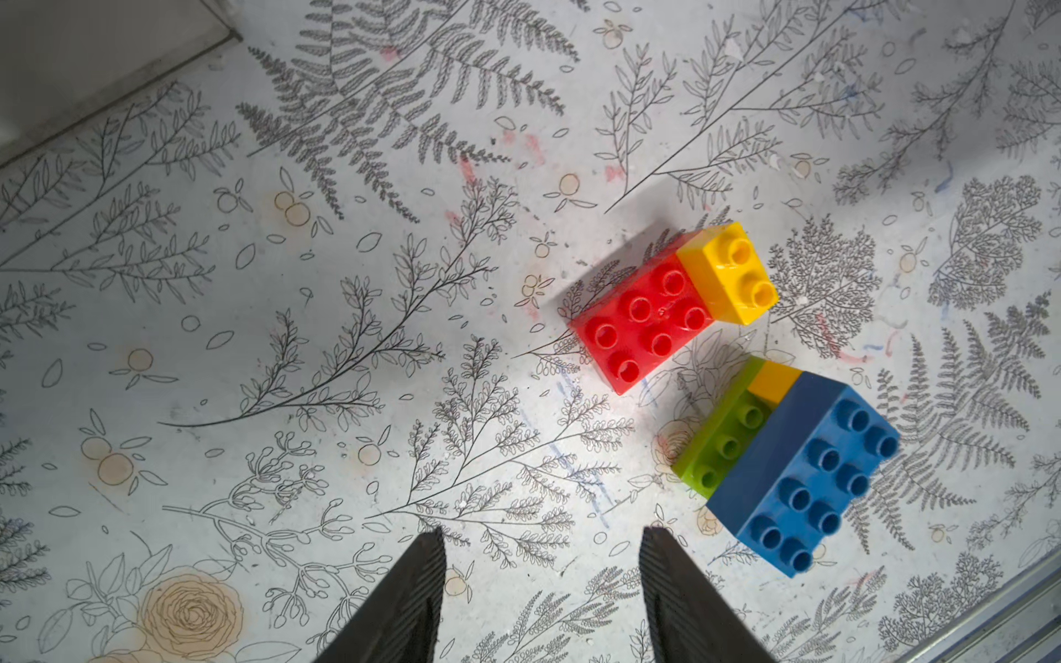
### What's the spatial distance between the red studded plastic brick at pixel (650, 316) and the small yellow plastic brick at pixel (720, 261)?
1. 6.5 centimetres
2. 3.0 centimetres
2

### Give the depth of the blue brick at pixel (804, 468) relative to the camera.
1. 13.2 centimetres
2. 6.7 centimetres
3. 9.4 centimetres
1

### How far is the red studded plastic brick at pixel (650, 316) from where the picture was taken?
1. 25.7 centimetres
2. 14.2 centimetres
2

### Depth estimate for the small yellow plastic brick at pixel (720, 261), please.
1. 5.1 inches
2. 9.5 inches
1

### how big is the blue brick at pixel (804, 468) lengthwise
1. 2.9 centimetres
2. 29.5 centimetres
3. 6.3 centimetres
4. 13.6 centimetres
3

